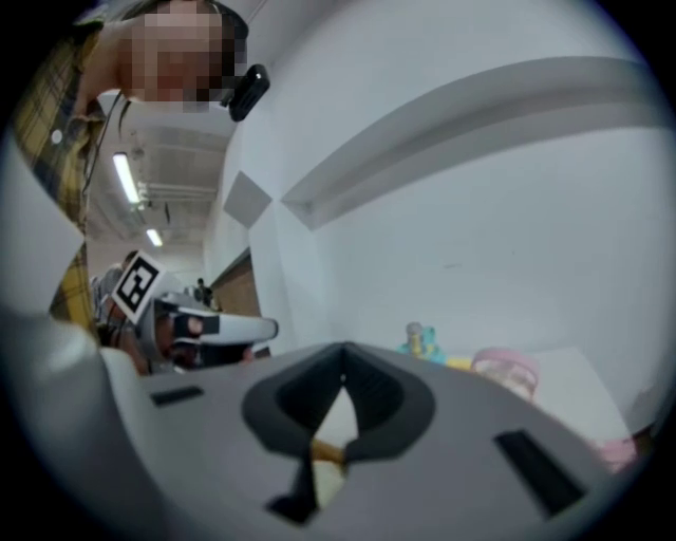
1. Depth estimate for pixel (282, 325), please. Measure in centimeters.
Around 71.1 cm
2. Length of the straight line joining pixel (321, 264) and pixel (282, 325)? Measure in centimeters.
Around 35.1 cm
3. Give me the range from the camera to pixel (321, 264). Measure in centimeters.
Around 76.0 cm
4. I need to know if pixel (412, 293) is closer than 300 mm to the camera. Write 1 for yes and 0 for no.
0
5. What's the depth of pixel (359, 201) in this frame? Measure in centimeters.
Around 58.4 cm
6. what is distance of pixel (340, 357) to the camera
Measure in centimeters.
Around 9.9 cm
